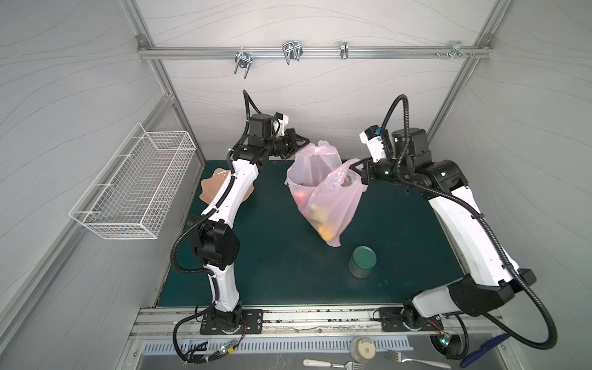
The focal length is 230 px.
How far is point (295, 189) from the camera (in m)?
0.818
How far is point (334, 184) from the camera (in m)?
0.708
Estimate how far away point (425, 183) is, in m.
0.448
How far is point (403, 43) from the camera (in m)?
0.828
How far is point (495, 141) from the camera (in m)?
0.783
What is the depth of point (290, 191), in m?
0.838
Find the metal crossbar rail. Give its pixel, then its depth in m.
(445, 51), 0.817 m
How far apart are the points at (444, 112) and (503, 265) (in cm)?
83.3
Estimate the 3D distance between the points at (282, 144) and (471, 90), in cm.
80.5
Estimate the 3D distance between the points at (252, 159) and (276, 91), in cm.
49.8
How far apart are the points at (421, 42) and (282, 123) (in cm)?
59.9
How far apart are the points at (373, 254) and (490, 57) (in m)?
0.826
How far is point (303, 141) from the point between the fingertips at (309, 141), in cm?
2.3
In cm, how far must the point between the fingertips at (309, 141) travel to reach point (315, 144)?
3.7
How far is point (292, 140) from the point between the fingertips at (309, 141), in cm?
10.1
